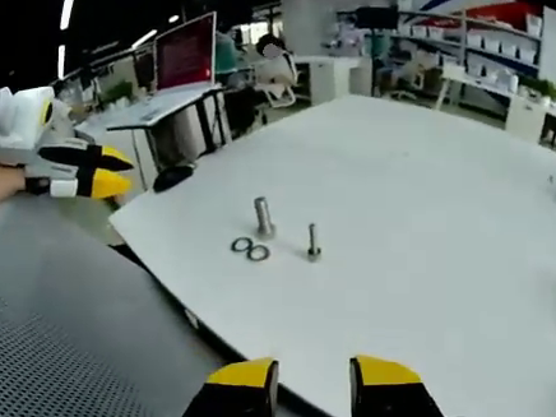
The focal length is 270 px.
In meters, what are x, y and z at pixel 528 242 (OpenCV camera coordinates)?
(0.440, 0.045, 0.321)

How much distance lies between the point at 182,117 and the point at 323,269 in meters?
2.417

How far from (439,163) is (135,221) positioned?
28.30 inches

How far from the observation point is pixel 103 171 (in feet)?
0.829

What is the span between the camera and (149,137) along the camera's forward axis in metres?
2.111

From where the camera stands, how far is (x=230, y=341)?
0.934 feet

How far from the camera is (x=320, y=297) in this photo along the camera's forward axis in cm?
31.9

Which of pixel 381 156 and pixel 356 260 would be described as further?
pixel 381 156

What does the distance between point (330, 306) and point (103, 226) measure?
2.547 m

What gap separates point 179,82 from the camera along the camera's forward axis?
0.816 m

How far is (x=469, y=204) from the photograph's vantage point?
427 millimetres

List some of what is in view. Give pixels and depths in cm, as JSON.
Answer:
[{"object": "washers", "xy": [250, 248], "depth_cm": 41.3}]

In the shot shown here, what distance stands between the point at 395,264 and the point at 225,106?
273.1cm

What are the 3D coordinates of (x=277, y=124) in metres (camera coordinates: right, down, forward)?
(-0.006, -0.295, 0.913)

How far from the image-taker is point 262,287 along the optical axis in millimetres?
346

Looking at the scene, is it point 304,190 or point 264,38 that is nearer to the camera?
point 304,190

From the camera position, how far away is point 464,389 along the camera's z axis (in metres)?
0.181

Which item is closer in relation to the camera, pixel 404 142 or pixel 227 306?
pixel 227 306
